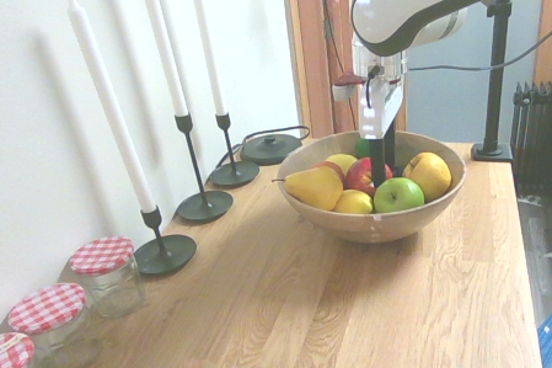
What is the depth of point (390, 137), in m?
0.855
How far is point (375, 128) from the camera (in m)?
0.705
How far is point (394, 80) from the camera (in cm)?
75.3
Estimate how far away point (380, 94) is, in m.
0.691
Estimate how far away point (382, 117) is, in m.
0.706
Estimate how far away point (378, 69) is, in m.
0.724
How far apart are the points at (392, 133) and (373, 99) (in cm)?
16.6
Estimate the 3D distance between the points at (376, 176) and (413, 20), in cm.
29.0
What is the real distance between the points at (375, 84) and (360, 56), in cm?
5.8
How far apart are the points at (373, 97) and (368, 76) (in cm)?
3.0
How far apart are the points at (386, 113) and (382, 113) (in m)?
0.029
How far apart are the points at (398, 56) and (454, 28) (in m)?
0.093
